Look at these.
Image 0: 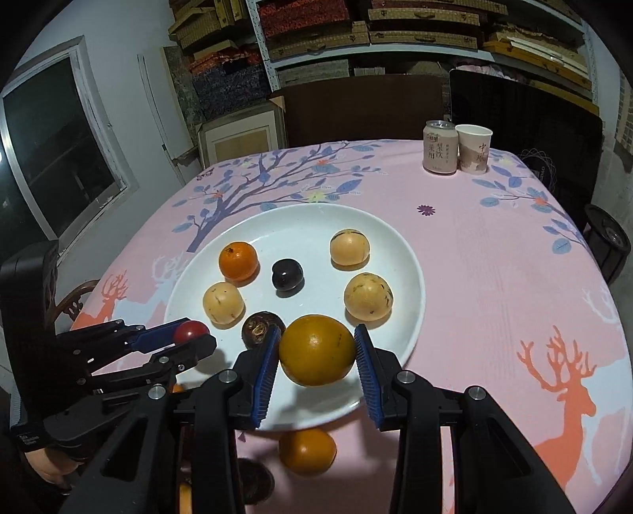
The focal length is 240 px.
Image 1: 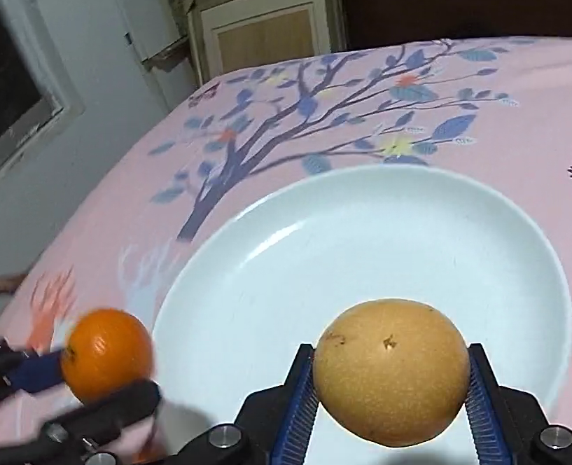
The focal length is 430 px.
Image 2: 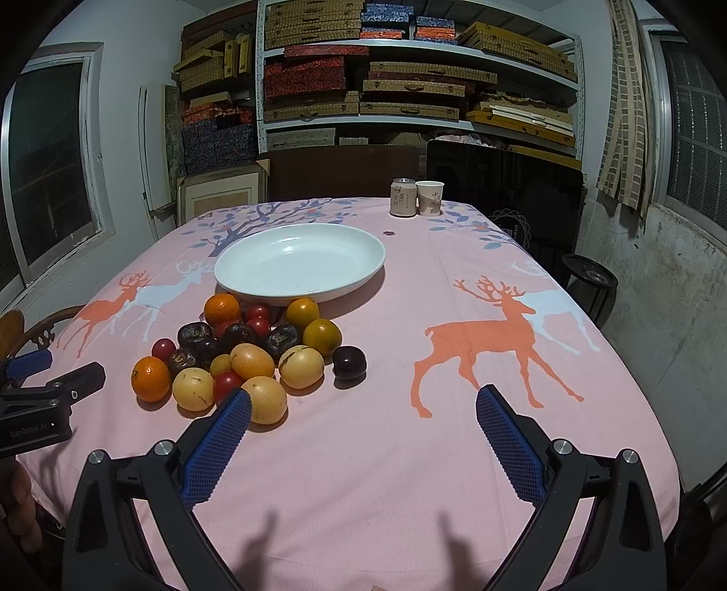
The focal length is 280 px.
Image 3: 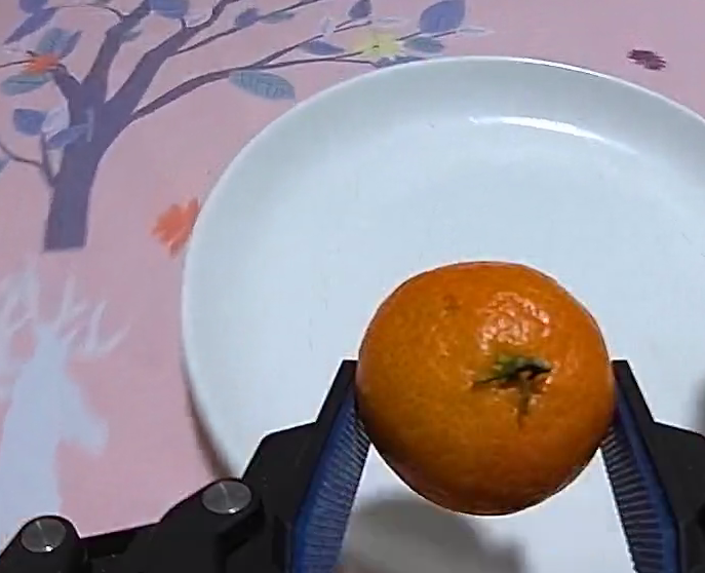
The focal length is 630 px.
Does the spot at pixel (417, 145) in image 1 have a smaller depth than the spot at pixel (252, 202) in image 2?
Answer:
yes
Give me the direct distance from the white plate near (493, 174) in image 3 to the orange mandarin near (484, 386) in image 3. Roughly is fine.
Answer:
21 centimeters
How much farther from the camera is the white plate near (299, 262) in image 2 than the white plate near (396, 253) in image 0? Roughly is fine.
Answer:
20 centimeters
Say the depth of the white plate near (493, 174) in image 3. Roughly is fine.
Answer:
28 centimeters
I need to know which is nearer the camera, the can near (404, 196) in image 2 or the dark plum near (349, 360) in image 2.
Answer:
the dark plum
